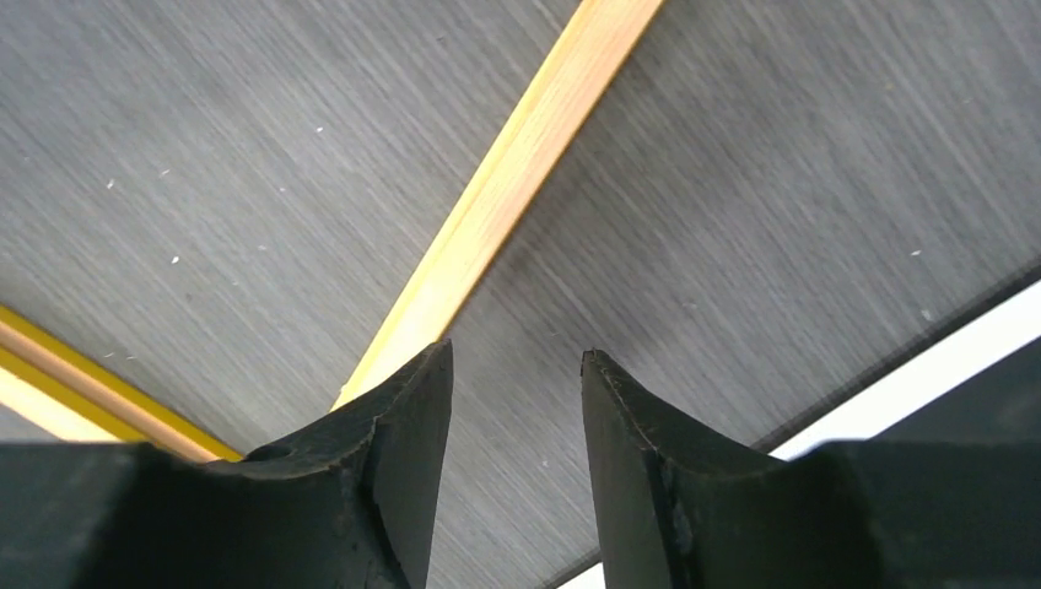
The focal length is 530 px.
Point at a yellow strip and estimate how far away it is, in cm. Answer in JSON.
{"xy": [602, 33], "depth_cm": 14.3}
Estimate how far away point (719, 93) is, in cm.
16.3
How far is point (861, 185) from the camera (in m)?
0.17
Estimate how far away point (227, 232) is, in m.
0.20
